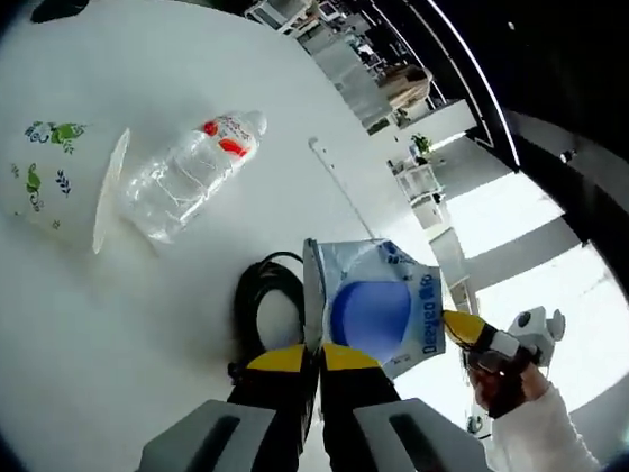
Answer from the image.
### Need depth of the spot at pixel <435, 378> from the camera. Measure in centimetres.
About 53.3 cm.

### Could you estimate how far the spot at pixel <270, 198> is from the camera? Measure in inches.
The spot at pixel <270, 198> sits about 10.4 in away.

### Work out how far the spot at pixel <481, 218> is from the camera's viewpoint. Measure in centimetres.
Its depth is about 320.2 cm.

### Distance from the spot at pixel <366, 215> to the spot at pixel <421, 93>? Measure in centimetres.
Estimated: 245.9 cm.

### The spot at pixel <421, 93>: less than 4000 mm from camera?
Yes.

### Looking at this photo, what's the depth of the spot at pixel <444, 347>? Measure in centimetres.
Maybe 21.1 cm.

